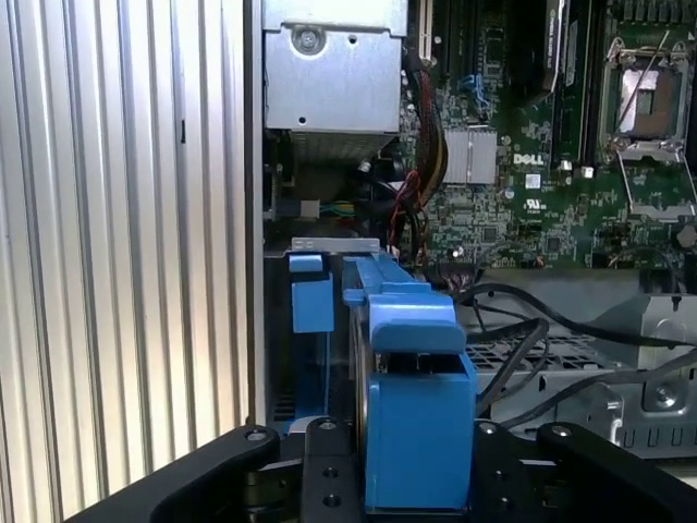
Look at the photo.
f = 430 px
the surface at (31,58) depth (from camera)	32.3 cm
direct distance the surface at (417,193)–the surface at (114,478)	34.5 cm
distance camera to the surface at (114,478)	36.4 cm
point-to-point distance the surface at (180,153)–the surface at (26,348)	20.1 cm
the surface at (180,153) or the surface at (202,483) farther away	the surface at (180,153)
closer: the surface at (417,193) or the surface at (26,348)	the surface at (417,193)
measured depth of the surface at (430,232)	36.2 cm
